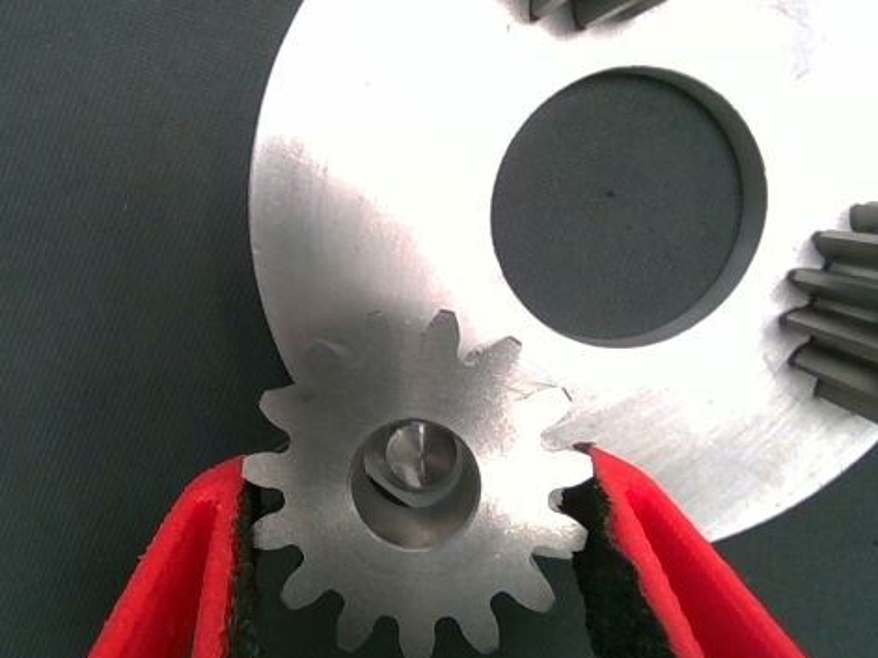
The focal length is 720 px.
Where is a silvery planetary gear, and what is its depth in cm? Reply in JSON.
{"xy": [440, 493], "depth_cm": 9.4}
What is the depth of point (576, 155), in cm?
13.8
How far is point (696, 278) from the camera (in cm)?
14.2
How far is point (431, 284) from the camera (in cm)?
13.5
